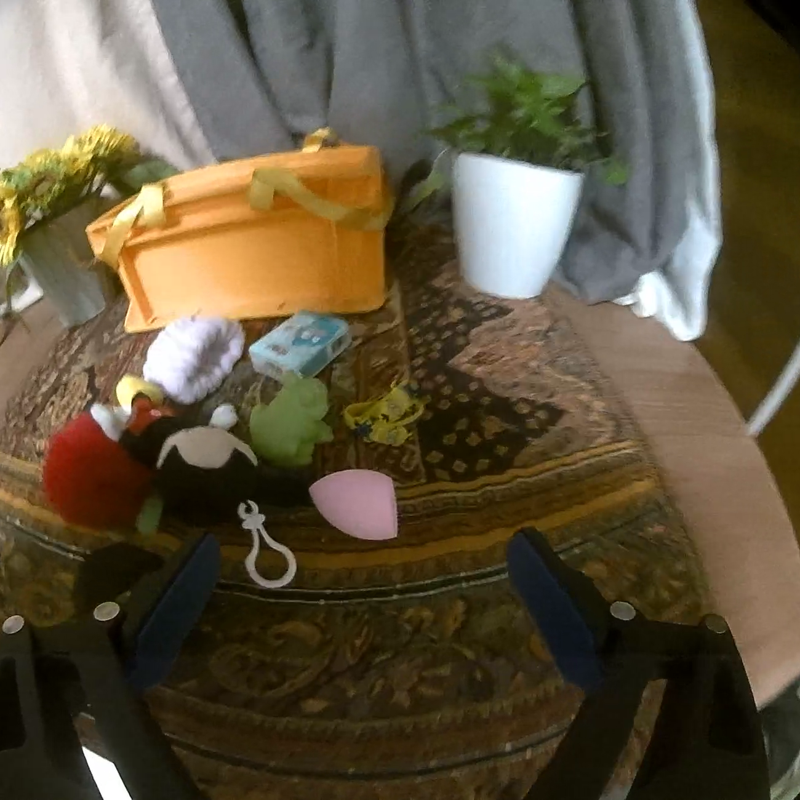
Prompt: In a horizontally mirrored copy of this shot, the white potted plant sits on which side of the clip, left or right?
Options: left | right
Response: left

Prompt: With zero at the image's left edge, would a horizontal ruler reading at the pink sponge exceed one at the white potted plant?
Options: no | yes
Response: no

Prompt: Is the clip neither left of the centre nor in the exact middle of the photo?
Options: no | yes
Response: no

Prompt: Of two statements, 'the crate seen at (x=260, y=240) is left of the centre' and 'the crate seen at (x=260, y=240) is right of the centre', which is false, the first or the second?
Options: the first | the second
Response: the second

